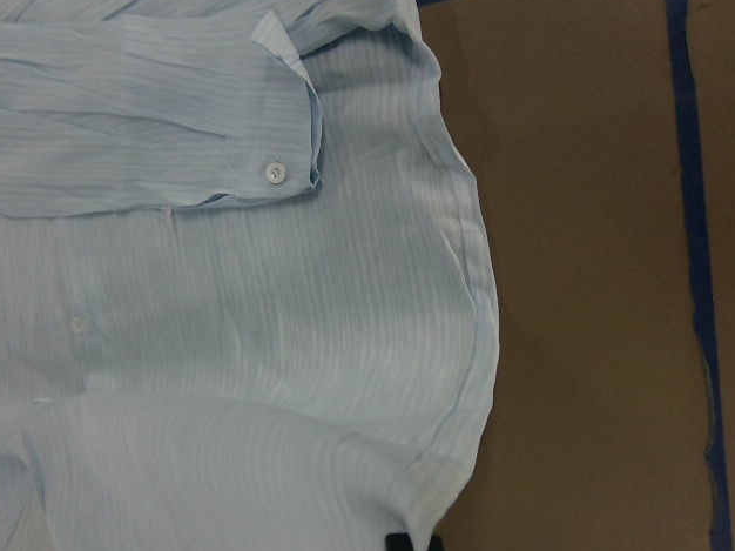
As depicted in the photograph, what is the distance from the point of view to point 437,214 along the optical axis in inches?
11.79

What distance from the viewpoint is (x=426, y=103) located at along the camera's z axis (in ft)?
0.94

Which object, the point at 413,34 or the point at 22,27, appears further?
the point at 22,27

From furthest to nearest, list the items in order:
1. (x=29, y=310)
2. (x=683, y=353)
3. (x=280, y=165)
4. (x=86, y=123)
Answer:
(x=29, y=310) → (x=86, y=123) → (x=280, y=165) → (x=683, y=353)

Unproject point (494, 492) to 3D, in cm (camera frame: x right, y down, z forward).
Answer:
(7.2, 12.3, 30.7)

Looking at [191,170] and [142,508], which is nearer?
[142,508]

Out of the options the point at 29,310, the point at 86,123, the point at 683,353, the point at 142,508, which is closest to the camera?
the point at 142,508

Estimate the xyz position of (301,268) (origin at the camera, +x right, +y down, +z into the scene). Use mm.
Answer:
(-40, -4, 327)

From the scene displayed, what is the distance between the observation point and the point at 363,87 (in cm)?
30.6

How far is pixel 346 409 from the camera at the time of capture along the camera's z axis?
32.8 cm

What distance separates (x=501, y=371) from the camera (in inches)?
11.83

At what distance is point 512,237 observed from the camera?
0.29 metres

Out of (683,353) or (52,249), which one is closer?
(683,353)

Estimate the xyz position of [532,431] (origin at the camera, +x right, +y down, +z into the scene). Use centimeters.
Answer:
(9.0, 8.6, 29.8)

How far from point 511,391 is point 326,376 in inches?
4.25

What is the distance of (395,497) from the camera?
0.17m

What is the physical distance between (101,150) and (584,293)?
315 mm

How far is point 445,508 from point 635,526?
17.4 cm

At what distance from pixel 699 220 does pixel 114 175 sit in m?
0.35

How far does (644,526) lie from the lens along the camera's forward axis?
285mm

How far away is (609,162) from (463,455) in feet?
0.53

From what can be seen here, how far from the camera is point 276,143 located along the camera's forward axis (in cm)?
32.6

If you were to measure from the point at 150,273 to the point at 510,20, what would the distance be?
0.27 m
